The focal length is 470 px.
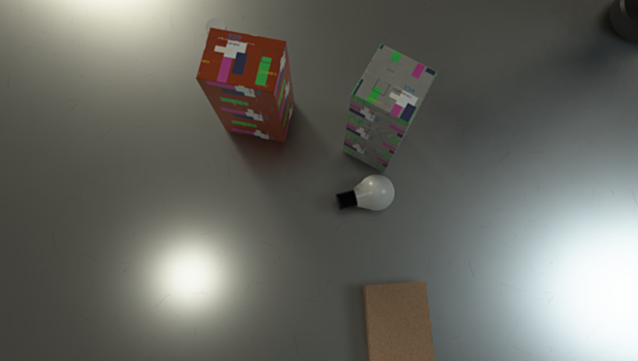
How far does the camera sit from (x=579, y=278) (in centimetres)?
66.4

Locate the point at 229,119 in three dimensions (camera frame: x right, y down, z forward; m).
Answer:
(-0.125, -0.086, 0.658)

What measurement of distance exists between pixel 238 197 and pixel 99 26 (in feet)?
1.195

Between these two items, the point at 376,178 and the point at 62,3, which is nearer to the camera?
the point at 376,178

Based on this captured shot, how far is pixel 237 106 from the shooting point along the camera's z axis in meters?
0.603

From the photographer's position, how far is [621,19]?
731 mm

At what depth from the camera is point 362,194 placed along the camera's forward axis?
650 mm

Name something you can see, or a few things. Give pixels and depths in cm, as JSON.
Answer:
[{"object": "box", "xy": [247, 83], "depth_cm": 53.9}, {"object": "bulb", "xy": [368, 194], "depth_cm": 64.7}]

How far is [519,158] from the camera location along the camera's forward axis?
2.314 feet

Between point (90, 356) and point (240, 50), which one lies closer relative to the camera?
point (240, 50)

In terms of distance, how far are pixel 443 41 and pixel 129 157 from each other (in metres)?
0.520

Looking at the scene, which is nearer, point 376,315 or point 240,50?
point 240,50

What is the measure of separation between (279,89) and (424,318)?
1.152 feet

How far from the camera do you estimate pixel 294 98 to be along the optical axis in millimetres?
715

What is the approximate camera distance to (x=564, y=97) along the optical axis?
0.728 meters

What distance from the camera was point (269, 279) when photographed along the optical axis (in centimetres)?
66.5

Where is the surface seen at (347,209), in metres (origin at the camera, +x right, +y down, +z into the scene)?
(0.042, 0.043, 0.688)

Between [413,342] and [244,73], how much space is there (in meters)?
0.402
